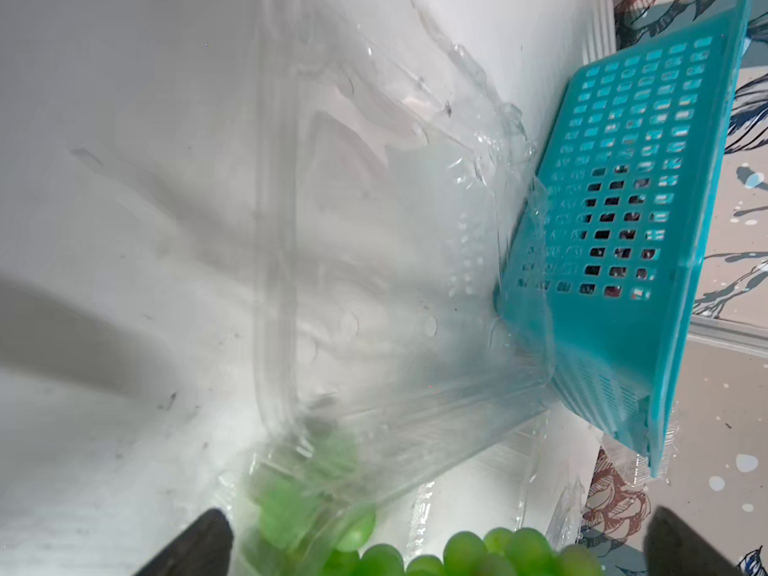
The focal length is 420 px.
Up/down (gripper camera) from the gripper axis to the teal basket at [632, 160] = Up
the teal basket horizontal side vs hand = Right
the teal basket depth from viewpoint = 250 millimetres
